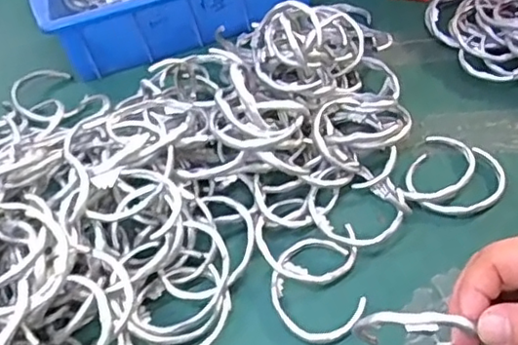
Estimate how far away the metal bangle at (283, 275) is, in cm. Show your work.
Opposite edges: (317, 238), (317, 344)
True size ≈ 6.6 cm
Size in the image = 344 − 238 = 106 px
Focal length ≈ 590 px
Depth = focal length × true size ÷ size in the image = 590 × 6.6 ÷ 106 = 36.7 cm
